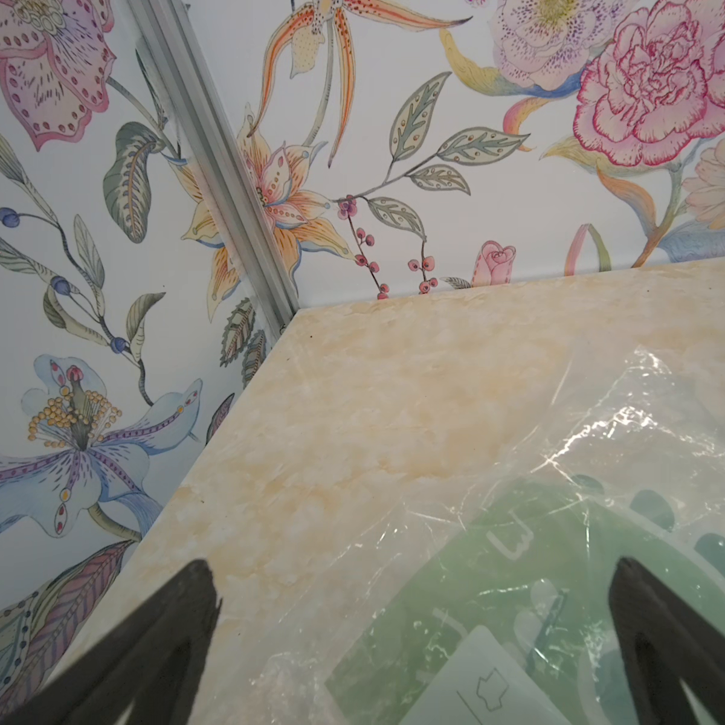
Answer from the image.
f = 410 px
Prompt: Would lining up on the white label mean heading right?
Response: Yes.

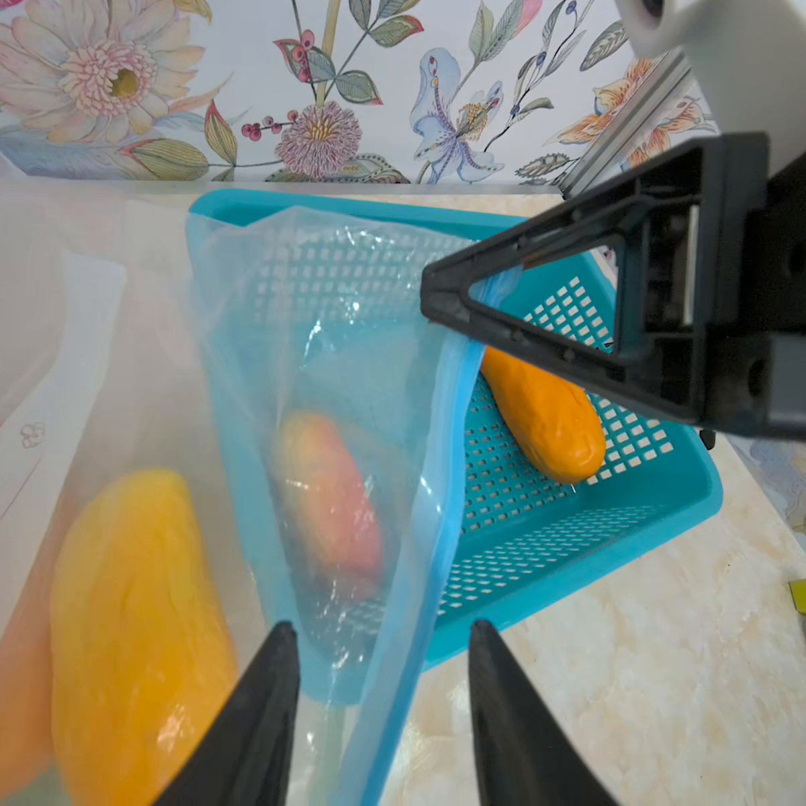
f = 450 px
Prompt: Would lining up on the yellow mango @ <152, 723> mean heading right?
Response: No.

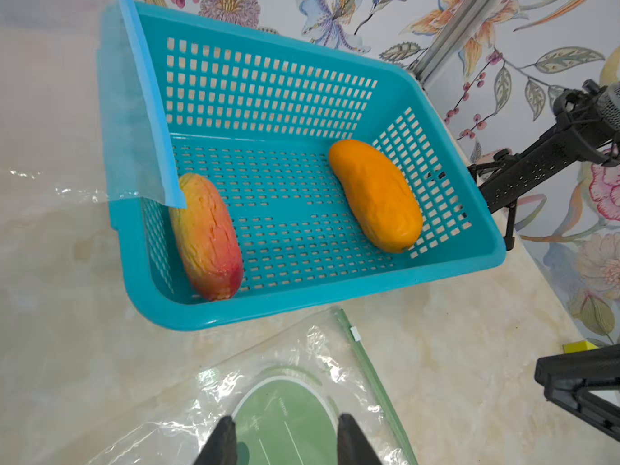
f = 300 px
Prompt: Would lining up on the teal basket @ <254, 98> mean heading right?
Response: No.

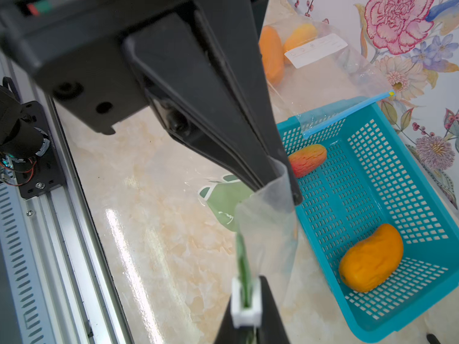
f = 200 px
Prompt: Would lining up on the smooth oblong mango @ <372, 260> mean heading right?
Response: Yes.

